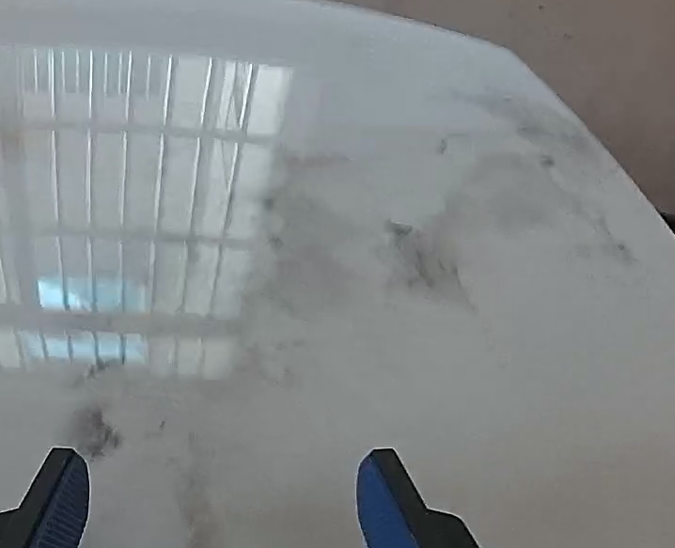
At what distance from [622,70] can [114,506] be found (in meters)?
1.559

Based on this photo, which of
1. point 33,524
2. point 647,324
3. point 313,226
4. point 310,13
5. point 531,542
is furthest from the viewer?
point 310,13

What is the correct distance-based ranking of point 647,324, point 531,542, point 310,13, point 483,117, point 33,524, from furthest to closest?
point 310,13, point 483,117, point 647,324, point 531,542, point 33,524

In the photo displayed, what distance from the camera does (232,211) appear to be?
23.5 cm

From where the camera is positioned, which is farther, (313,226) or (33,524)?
(313,226)

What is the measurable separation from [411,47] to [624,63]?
3.704 feet

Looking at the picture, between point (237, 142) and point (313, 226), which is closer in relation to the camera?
point (313, 226)

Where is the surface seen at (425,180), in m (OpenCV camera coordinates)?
(0.047, -0.049, 0.301)

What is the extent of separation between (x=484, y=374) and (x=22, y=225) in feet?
0.596

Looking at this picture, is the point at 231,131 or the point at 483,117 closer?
the point at 231,131

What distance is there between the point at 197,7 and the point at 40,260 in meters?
0.334

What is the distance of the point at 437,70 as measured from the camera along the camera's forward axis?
452 mm

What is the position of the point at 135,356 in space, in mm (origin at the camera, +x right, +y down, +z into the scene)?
(-61, 25, 167)

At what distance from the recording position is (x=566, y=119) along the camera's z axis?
463 mm

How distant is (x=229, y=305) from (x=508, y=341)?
110 millimetres

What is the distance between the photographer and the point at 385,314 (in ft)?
0.701

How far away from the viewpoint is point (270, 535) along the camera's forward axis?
138 mm

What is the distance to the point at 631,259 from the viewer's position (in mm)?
312

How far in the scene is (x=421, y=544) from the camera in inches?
3.27

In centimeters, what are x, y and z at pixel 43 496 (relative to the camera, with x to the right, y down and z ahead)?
(-5.0, 3.9, 8.5)

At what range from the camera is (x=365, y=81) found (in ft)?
1.269

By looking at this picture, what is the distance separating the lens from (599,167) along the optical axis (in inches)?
15.94

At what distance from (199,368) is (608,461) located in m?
0.151
